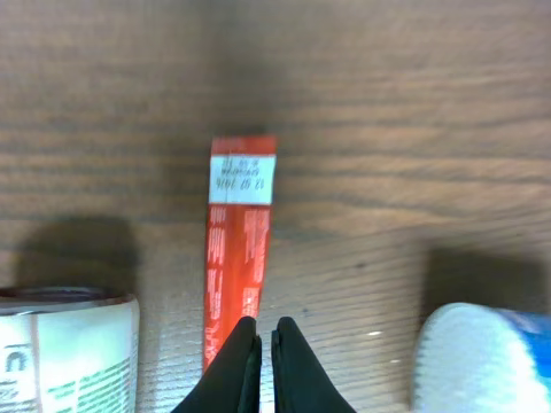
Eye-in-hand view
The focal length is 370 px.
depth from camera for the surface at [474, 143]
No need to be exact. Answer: 220 mm.
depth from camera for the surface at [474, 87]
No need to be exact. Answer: 225 mm.
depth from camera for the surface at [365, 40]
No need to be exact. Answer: 217 mm.
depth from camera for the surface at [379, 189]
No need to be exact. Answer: 206 mm.
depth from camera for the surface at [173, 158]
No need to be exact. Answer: 191 mm.
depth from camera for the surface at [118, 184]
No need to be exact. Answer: 185 mm.
